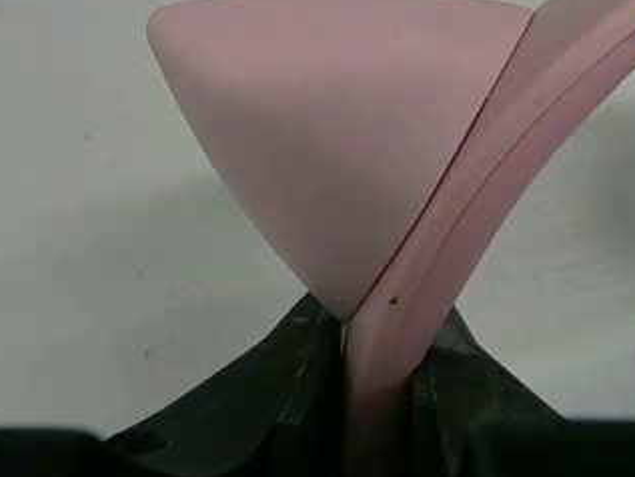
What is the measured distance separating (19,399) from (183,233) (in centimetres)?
9.7

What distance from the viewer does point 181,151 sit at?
0.320 m

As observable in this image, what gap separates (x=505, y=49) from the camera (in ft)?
0.298

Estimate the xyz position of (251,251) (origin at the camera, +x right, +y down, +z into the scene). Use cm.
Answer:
(-2.6, 0.4, 31.5)

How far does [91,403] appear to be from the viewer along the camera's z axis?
32.8 cm

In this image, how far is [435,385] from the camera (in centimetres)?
9.1

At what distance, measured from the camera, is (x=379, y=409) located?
0.326ft

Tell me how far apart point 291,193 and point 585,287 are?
21.9cm

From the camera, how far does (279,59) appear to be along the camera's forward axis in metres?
0.095

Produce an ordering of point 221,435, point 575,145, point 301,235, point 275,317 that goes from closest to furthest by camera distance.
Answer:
1. point 221,435
2. point 301,235
3. point 575,145
4. point 275,317

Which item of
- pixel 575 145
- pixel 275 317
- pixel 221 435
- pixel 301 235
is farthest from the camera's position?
pixel 275 317

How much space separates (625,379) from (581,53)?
0.230m

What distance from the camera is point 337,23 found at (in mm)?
96

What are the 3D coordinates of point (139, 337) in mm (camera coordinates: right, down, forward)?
(-72, 39, 324)

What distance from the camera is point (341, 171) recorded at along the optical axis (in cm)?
9.4

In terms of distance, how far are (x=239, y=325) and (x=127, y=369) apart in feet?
0.163

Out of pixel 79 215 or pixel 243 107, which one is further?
pixel 79 215

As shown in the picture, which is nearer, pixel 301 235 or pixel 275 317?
pixel 301 235

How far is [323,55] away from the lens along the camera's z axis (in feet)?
0.308

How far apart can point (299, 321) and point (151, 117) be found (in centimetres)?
22.2

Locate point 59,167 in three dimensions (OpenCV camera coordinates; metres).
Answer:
(-0.106, -0.030, 0.331)

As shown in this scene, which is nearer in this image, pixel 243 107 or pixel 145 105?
pixel 243 107

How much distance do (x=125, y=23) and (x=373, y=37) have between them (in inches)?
10.01
